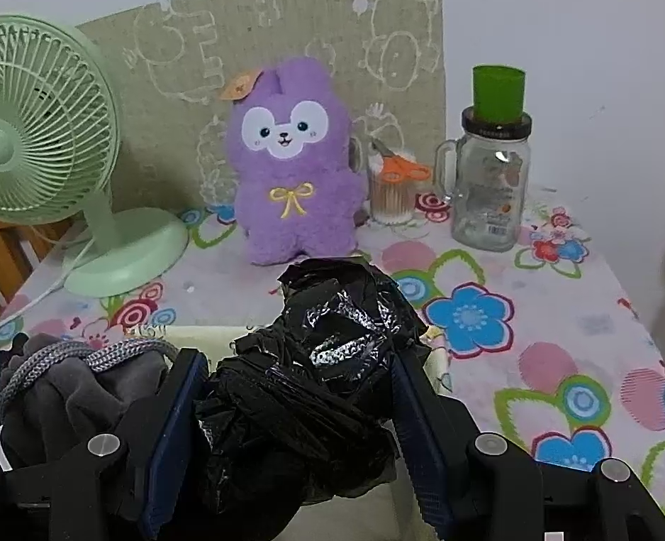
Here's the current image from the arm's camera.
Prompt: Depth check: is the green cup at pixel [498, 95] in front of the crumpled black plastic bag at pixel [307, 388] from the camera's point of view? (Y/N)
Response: N

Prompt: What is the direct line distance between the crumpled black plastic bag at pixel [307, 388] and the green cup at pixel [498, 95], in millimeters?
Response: 356 mm

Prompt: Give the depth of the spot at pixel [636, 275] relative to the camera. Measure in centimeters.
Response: 64.7 cm

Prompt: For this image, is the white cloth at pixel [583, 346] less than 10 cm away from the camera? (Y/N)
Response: N

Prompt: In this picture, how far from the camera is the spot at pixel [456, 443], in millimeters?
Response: 80 mm

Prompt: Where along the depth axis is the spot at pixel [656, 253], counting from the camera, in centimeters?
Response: 61.7 cm

